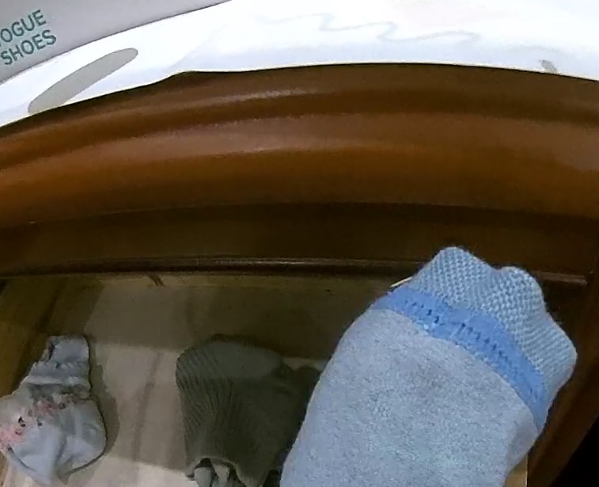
Prompt: Estimate how far from the lens the surface at 216,324 is.
A) 34 cm B) 17 cm
Response: A

Prompt: Estimate how far from the lens the surface at 9,211 is.
A) 12 cm B) 51 cm C) 6 cm D) 25 cm
Response: A

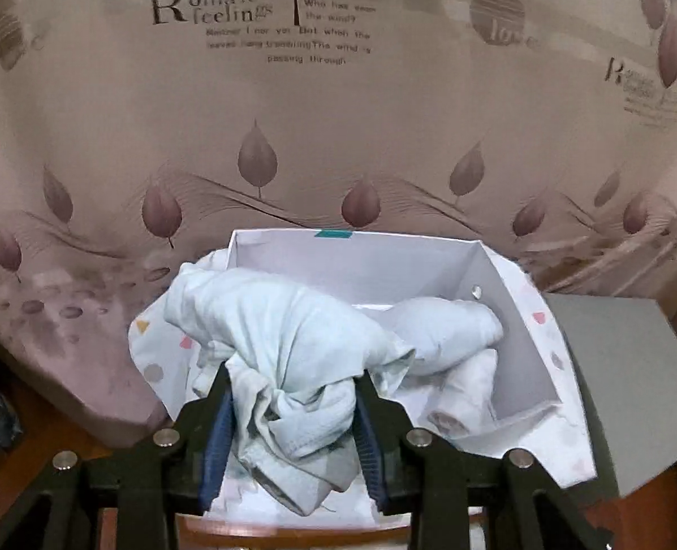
Prompt: Estimate how far from the lens the surface at 390,495 is.
A) 11 cm B) 6 cm
Response: B

Prompt: Estimate how far from the lens the surface at 171,338 is.
A) 48 cm B) 33 cm
Response: A

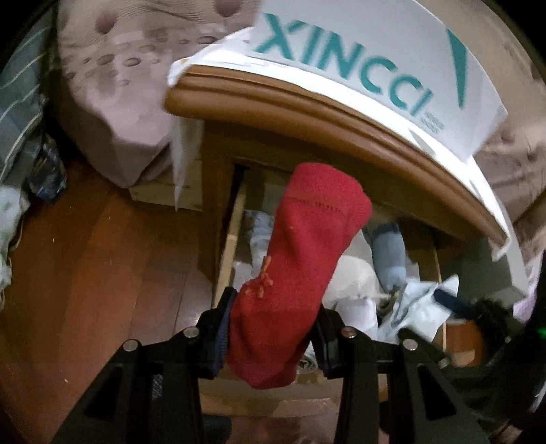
Prompt: Estimate how far from the lens the surface at 182,251 is.
A) 75 cm B) 53 cm
Response: B

Prompt: Estimate how far from the lens the surface at 390,158 is.
A) 19 cm B) 12 cm
Response: B

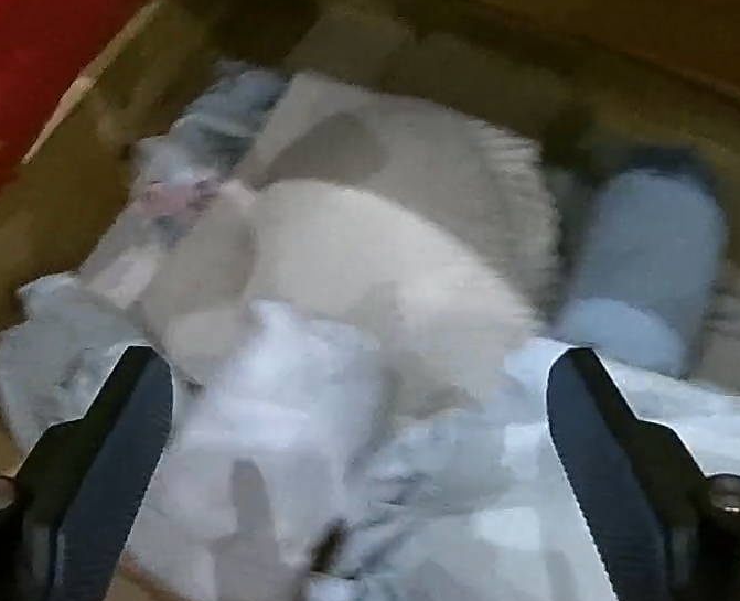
Prompt: Estimate how far from the lens the surface at 534,204 is.
A) 13 cm B) 25 cm C) 50 cm
Response: B

Prompt: Estimate how far from the lens the surface at 716,330 is.
A) 7 cm B) 16 cm C) 11 cm D) 23 cm
Response: D

